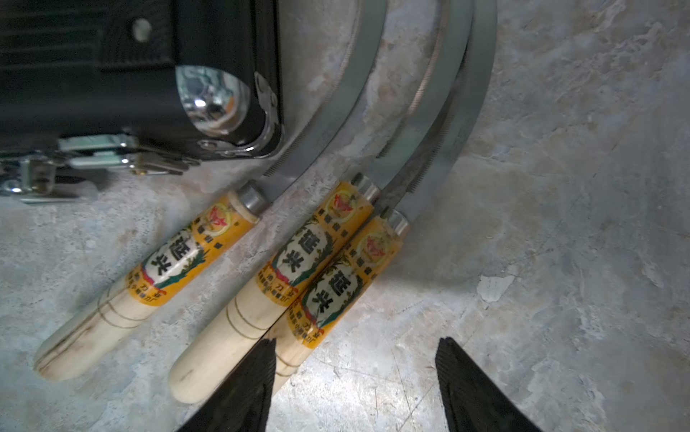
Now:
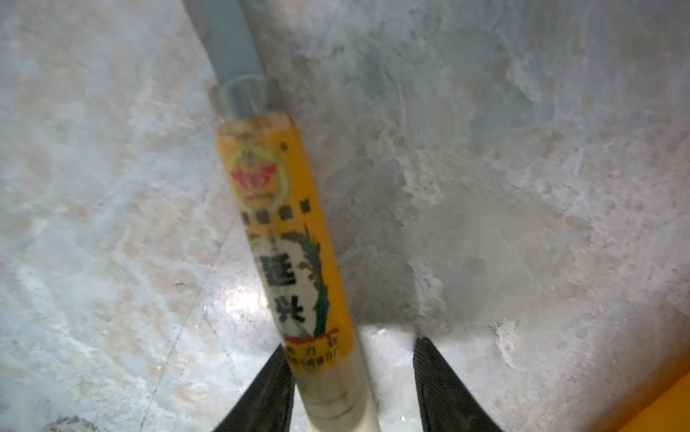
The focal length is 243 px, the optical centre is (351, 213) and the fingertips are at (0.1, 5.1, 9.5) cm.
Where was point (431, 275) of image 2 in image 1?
[595, 388]
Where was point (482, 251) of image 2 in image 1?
[632, 377]
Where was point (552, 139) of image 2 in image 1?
[673, 309]
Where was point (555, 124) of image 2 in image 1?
[674, 301]
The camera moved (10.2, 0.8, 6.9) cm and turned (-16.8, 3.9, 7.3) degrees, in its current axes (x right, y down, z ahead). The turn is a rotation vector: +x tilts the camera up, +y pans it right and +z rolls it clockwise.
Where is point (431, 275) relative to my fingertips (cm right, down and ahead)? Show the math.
In image 1: (595, 388)
Lens distortion: small
With the camera's turn undone = (595, 388) rotated by (16.8, -3.9, -7.3) degrees = (549, 266)
Disparity in x = 549 - 431 = 118 px
Pixels from centre = 549 - 351 = 198 px
Depth = (focal length * move right - pixels from centre * move ahead) / disparity = (243 * 10.2 - 198 * 6.9) / 118 = (2478.6 - 1366.2) / 118 = 1112.4 / 118 = 9.4 cm
Right of the camera ≈ 3.1 cm
Down from the camera ≈ 2.2 cm
From the fingertips = (right, down, depth) - fingertips = (3.1, 2.2, 9.4) - (0.1, 5.1, 9.5) = (3.0, -2.9, -0.1) cm
Between the fingers? no
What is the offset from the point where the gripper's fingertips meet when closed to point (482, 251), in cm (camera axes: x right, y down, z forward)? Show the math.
In image 1: (632, 377)
Lens distortion: small
With the camera's turn undone = (632, 377) rotated by (16.8, -3.9, -7.3) degrees = (580, 253)
Disparity in x = 580 - 482 = 98 px
Pixels from centre = 580 - 351 = 229 px
Depth = (focal length * move right - pixels from centre * move ahead) / disparity = (243 * 10.2 - 229 * 6.9) / 98 = (2478.6 - 1580.1) / 98 = 898.5 / 98 = 9.2 cm
Right of the camera = (x - centre x) * depth / focal length = (482 - 351) * 9.2 / 243 = 5.0 cm
Down from the camera = (y - centre y) * depth / focal length = (251 - 213) * 9.2 / 243 = 1.4 cm
From the fingertips = (right, down, depth) - fingertips = (5.0, 1.4, 9.2) - (0.1, 5.1, 9.5) = (4.9, -3.7, -0.3) cm
Between the fingers? no
